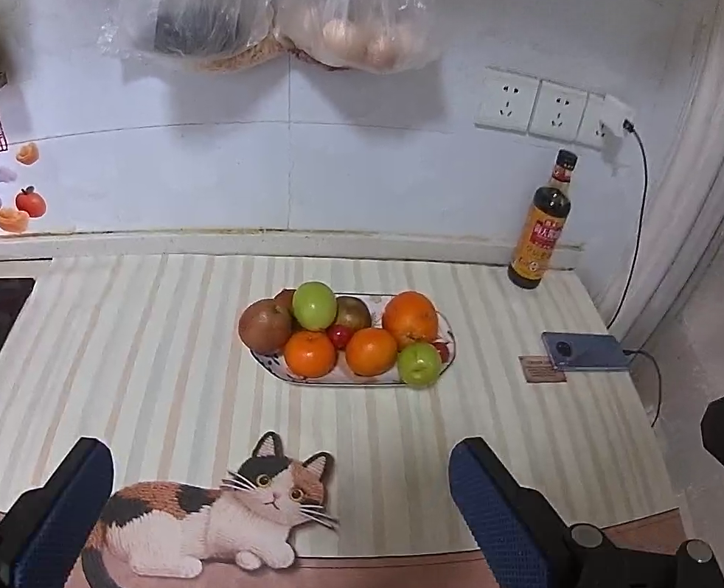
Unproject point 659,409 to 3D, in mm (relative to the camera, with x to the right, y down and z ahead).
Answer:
(547, 193, 668)

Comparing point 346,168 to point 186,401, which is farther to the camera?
point 346,168

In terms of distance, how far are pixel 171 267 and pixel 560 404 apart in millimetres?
639

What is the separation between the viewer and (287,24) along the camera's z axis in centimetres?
44.6

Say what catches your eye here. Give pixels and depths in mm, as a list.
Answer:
- red apple [265, 326]: 528 mm
- phone [585, 351]: 668 mm
- plate [445, 335]: 628 mm
- bottle [541, 233]: 689 mm

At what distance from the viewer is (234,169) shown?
635 millimetres

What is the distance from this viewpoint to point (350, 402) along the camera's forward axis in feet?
1.821

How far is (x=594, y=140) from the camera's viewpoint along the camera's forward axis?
642 millimetres

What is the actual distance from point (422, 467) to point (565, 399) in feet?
0.822

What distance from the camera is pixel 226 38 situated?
1.370 ft

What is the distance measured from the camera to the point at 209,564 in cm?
38.0

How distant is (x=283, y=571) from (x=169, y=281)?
1.550 ft

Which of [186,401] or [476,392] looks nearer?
[186,401]

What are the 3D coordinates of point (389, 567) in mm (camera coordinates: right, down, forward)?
(40, 282, 409)

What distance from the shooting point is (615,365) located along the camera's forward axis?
0.657m

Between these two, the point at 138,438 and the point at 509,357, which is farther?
the point at 509,357

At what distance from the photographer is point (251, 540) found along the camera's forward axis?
40.9cm

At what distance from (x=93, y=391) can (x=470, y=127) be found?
643mm
